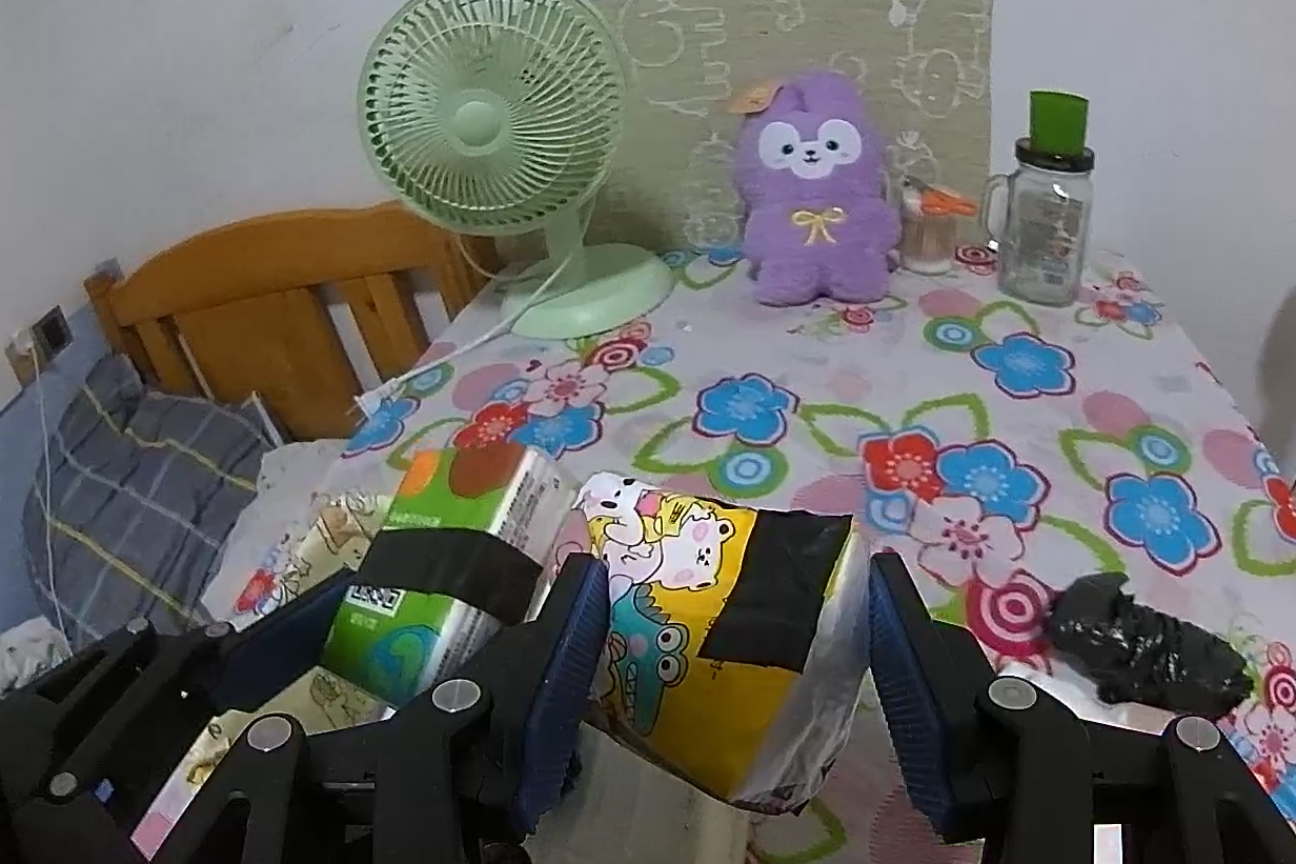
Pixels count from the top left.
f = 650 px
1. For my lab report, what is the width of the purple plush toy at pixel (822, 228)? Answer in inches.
4.9
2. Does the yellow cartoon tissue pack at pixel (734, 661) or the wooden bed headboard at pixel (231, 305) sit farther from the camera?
wooden bed headboard
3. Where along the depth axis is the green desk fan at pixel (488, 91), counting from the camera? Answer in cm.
39.8
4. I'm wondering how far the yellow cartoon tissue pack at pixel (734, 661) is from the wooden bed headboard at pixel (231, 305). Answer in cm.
103.9
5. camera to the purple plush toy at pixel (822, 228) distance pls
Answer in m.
0.534
